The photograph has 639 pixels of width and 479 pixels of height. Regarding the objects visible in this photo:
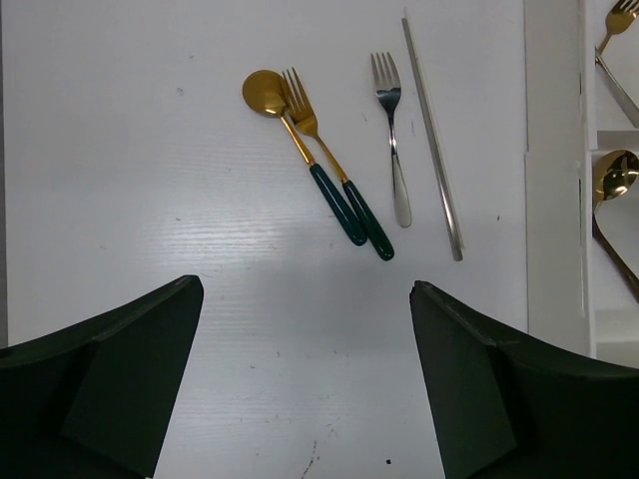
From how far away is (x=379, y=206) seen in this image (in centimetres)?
36.3

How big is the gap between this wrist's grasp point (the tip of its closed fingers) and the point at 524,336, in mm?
81

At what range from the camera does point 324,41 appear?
0.360 meters

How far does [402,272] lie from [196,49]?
0.912 ft

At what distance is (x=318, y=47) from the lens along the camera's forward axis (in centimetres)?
36.0

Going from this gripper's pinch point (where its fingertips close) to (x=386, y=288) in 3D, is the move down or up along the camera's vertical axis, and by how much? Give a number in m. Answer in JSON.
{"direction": "down", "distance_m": 0.026}

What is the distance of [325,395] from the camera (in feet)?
1.179

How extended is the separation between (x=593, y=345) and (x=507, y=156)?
0.598ft

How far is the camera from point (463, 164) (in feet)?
1.211

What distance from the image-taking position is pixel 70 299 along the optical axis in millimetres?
344

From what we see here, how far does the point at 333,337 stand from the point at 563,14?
32.5 centimetres

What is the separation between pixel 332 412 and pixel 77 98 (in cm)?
36.5

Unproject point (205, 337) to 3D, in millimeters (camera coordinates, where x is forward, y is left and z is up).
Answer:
(352, 103, -85)

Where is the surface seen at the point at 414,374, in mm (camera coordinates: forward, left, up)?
(365, -89, -123)

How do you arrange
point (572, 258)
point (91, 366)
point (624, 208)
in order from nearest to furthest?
point (91, 366), point (572, 258), point (624, 208)

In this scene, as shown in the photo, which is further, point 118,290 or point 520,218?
point 520,218

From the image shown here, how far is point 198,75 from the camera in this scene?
1.157 ft

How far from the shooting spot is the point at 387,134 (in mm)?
364

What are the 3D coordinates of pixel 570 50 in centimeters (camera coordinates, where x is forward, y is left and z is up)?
(29.6, -19.2, 14.7)

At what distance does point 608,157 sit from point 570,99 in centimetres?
9.1

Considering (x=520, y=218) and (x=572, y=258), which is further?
(x=520, y=218)

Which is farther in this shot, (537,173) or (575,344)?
(537,173)

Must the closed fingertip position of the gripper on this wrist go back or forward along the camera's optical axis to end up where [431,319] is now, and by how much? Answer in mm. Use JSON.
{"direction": "back", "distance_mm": 26}

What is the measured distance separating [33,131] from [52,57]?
6.8 cm

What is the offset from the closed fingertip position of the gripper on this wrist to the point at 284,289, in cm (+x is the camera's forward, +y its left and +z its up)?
(20.8, 2.6, -2.6)

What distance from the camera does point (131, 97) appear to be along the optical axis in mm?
348

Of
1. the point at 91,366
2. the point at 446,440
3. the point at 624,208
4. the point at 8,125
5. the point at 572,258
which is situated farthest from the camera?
the point at 624,208
